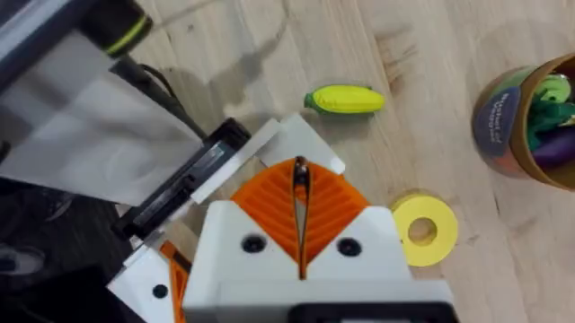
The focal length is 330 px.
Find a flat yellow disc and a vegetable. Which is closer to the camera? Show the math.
Flat yellow disc: at (422, 228), depth ~ 41.2 cm
Vegetable: at (346, 99), depth ~ 36.1 cm
Depths: 36.1 < 41.2
Answer: vegetable
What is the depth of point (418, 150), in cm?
40.4
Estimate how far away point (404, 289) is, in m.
0.101
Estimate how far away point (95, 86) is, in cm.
12.6
